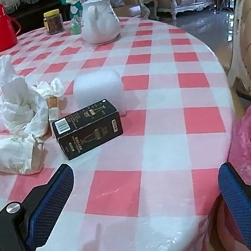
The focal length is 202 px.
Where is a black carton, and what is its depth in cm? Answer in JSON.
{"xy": [88, 128], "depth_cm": 23.5}
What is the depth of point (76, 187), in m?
0.209
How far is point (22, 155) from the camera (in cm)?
20.9
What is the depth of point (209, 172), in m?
0.213
